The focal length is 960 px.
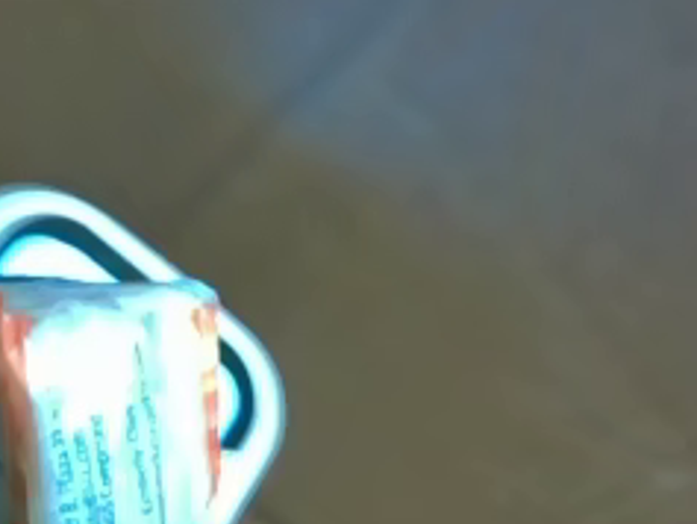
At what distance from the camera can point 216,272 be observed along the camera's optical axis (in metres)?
0.28

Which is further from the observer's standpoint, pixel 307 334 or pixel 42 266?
pixel 307 334

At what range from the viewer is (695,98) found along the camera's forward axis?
8.97 inches

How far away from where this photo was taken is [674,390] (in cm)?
27.5

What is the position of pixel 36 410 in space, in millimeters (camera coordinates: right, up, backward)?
(-21, -10, -63)

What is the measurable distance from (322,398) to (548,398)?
2.58 inches

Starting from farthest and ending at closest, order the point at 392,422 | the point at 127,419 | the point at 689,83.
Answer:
the point at 392,422 > the point at 689,83 > the point at 127,419

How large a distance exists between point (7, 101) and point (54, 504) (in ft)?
0.72

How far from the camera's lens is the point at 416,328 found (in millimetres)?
280

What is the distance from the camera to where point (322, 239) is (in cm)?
26.8

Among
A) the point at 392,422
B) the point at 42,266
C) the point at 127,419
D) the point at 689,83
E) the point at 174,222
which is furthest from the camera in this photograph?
the point at 392,422

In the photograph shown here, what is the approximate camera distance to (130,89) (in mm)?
251

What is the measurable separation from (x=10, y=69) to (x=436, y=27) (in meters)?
0.11

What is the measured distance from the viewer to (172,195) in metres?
0.27

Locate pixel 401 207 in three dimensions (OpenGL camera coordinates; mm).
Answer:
(12, 13, -258)

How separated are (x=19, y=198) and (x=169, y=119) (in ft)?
0.20

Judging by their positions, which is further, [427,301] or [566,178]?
[427,301]

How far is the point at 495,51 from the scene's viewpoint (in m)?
0.23

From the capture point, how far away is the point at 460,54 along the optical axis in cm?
23.1

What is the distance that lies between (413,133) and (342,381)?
0.09 m

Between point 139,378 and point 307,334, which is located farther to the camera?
point 307,334

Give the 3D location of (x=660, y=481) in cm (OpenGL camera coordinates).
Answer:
(8.6, -6.3, -29.5)

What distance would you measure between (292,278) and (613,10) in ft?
0.34
